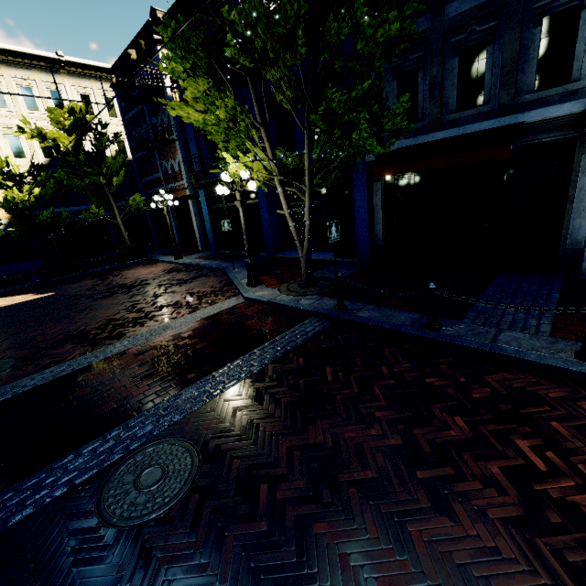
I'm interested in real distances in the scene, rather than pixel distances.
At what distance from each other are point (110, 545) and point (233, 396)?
202 centimetres

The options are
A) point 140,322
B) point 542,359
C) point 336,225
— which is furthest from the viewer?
point 140,322

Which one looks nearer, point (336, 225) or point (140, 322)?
point (336, 225)

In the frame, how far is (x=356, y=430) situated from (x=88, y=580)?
2.72 metres

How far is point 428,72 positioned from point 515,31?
1911 mm

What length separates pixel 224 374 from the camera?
4910 millimetres

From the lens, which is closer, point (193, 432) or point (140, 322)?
point (193, 432)

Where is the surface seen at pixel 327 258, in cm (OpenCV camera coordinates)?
(138, -138, 1174)

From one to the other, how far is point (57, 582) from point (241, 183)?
26.4ft

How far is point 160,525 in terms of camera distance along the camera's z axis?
2688mm

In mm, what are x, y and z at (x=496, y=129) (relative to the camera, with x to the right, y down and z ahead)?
(4775, -3831, 6867)

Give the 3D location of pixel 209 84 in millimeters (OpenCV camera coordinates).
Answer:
(-1902, -4729, 6652)

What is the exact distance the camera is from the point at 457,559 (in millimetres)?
2182

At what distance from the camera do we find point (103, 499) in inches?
118

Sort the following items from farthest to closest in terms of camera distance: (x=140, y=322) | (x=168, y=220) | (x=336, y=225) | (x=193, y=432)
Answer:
1. (x=168, y=220)
2. (x=140, y=322)
3. (x=336, y=225)
4. (x=193, y=432)

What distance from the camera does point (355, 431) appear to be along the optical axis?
344 cm

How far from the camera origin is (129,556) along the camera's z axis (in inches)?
97.3

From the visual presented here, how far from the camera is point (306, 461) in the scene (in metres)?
3.15

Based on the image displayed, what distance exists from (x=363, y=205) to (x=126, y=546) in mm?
9719

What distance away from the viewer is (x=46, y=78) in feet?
65.7

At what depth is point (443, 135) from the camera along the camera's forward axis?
25.6 feet

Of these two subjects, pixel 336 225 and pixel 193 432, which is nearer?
pixel 193 432

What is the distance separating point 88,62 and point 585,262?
99.3 feet
